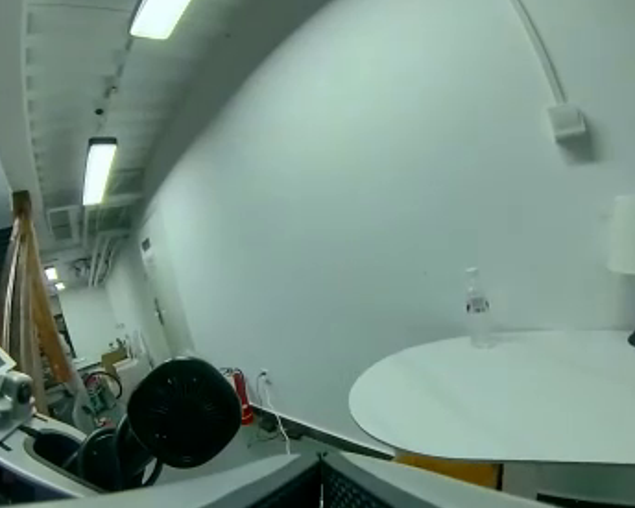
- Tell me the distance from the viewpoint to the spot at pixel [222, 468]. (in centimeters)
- 138.7 centimeters
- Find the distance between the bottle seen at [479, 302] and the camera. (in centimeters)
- 68.7 centimeters
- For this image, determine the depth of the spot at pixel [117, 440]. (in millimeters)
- 144 millimeters
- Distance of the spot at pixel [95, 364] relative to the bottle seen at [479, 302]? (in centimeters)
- 627.9 centimeters
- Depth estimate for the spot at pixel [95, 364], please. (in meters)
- 4.326 meters
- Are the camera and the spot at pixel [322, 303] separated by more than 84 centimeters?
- yes
